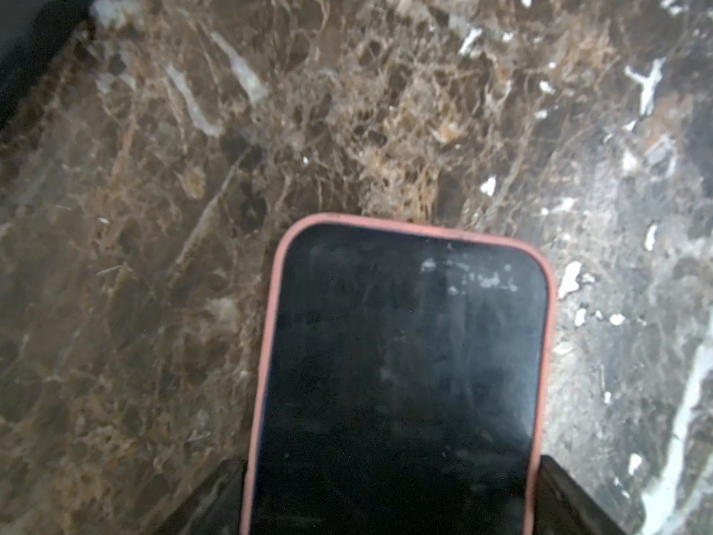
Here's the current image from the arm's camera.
Let me check the distance from the marble at (112, 290) to the pink-rimmed phone at (405, 344). Answer in a sentence. Answer: The real-world distance between the marble at (112, 290) and the pink-rimmed phone at (405, 344) is approximately 3.4 in.
How much distance separates the camera from the pink-rimmed phone at (405, 344)? Answer in a sentence. Answer: The pink-rimmed phone at (405, 344) appears at a camera distance of 3.6 in.
How far away does the marble at (112, 290) sit from the point where this was shot? Answer in a sentence. Answer: The image puts the marble at (112, 290) at a depth of 4.2 in.
camera to the point at (93, 8) distance pls
Answer in a sentence. Answer: The point at (93, 8) is at a depth of 4.3 in.
Please report the distance between the lens and the point at (479, 216). Answer in a sentence. Answer: The point at (479, 216) sits 3.8 in from the camera.
How far does the point at (479, 216) sit from the point at (278, 259)? Answer in a sentence. Answer: distance from the point at (278, 259) to the point at (479, 216) is roughly 2.3 in
Need depth of the point at (285, 425) from the camera. Answer in a sentence. Answer: The z-distance from the camera to the point at (285, 425) is 3.7 in.
